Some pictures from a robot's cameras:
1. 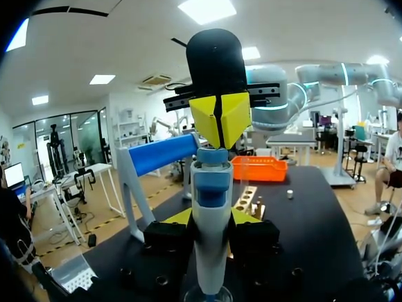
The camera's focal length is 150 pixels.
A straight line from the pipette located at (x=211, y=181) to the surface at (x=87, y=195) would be 3.49 meters long.
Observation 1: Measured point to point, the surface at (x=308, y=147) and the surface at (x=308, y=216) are 1.71 meters apart.
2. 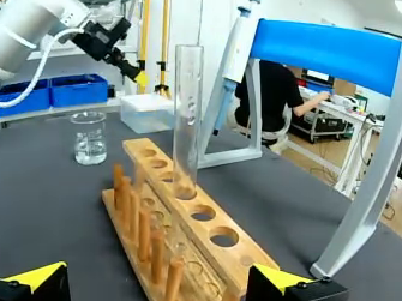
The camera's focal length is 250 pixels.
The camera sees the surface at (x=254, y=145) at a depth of 0.52 meters.
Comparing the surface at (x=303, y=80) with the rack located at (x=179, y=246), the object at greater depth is the surface at (x=303, y=80).
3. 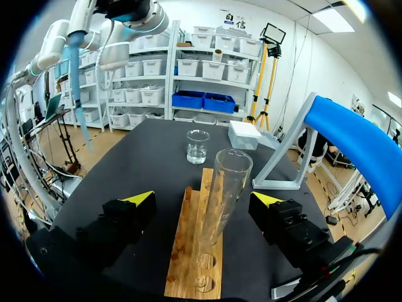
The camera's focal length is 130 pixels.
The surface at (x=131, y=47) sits 1.33 meters from the camera.
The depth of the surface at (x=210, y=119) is 2.02 meters.
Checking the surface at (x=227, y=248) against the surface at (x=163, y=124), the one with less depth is the surface at (x=227, y=248).
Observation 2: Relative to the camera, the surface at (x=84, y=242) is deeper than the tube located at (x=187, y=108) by 0.07 meters.
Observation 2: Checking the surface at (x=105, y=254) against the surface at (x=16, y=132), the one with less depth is the surface at (x=105, y=254).
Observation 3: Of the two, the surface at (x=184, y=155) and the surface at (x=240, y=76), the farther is the surface at (x=240, y=76).
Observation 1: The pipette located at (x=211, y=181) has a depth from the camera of 0.08 meters.
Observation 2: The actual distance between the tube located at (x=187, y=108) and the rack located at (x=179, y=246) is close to 0.14 meters.
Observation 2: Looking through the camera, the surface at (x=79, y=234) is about 0.26 meters away.
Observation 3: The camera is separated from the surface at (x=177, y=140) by 0.50 meters.
